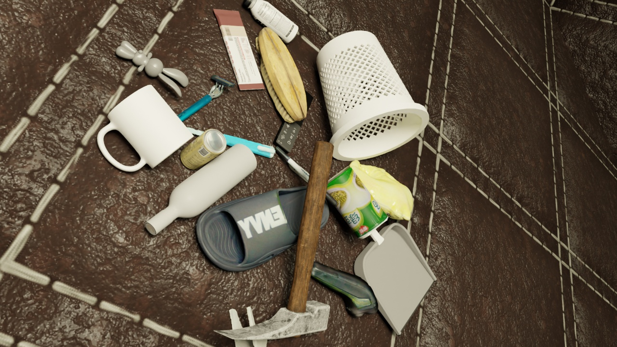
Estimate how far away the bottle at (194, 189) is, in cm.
65.1
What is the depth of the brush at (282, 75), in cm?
82.4
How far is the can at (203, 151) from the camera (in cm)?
65.5
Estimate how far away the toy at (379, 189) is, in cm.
89.2
